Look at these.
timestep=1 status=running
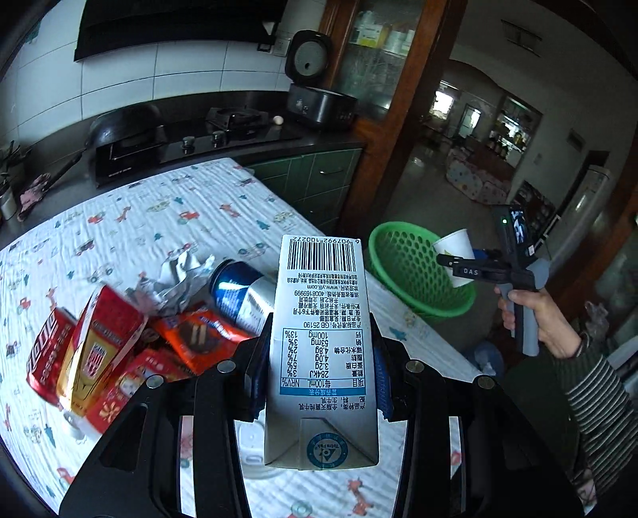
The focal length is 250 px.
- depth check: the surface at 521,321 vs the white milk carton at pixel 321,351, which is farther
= surface at 521,321
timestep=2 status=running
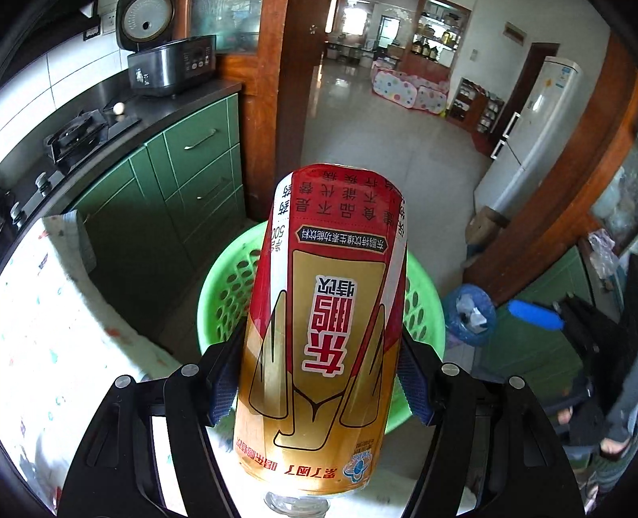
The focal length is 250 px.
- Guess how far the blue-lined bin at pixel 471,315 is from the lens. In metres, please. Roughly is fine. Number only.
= 0.92
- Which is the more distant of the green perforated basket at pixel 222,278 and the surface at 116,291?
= surface at 116,291
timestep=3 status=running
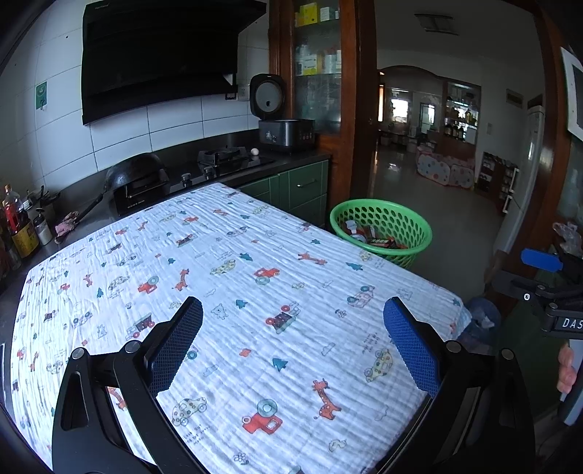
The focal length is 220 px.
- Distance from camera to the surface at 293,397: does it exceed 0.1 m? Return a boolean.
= True
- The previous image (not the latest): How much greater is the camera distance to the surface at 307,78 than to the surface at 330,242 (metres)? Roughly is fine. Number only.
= 0.71
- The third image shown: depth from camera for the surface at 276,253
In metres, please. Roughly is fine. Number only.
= 0.41
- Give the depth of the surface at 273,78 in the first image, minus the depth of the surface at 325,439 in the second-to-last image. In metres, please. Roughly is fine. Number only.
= 0.96
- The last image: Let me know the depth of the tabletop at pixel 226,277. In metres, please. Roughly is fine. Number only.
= 0.35
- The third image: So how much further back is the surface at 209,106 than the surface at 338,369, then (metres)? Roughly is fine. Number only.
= 0.89
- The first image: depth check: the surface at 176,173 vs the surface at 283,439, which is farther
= surface at 176,173
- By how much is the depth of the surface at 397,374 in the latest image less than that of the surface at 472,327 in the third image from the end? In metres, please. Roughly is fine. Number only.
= 1.23
